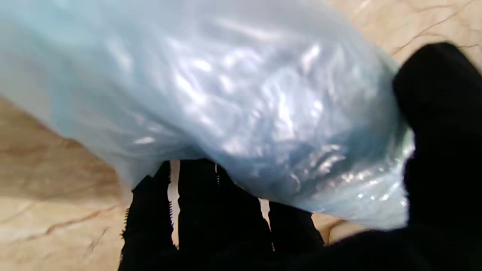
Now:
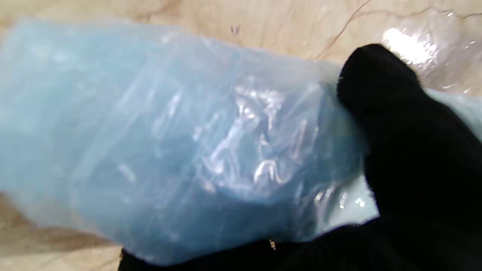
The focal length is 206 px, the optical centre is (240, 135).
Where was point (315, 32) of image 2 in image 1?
[387, 38]
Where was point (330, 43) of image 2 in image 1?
[394, 52]
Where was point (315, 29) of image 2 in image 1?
[389, 35]
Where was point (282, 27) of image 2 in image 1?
[366, 24]
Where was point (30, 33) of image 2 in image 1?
out of view
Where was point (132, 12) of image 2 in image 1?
out of view
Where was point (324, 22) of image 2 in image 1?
[398, 30]
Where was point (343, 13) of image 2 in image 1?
[415, 27]
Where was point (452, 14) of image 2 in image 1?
out of view
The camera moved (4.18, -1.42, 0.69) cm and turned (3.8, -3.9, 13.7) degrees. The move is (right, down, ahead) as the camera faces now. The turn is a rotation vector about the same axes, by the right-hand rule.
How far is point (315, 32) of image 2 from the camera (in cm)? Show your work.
Match in image 1: (387, 38)
Lens distortion: small
With the camera's turn undone = (387, 38) rotated by (-3.8, 3.9, -13.7) degrees = (377, 16)
Disparity in x = 377 − 315 = 62 px
Pixels from centre = 377 − 240 = 137 px
Depth = (focal length × move right − pixels from centre × move ahead) ÷ disparity = (206 × 4.18 − 137 × 0.69) ÷ 62 = (861.08 − 94.53) ÷ 62 = 766.55 ÷ 62 = 12.4 cm
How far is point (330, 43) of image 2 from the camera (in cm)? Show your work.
Match in image 1: (394, 52)
Lens distortion: small
With the camera's turn undone = (394, 52) rotated by (-3.8, 3.9, -13.7) degrees = (388, 28)
Disparity in x = 388 − 330 = 58 px
Pixels from centre = 388 − 240 = 148 px
Depth = (focal length × move right − pixels from centre × move ahead) ÷ disparity = (206 × 4.18 − 148 × 0.69) ÷ 58 = (861.08 − 102.12) ÷ 58 = 758.96 ÷ 58 = 13.1 cm
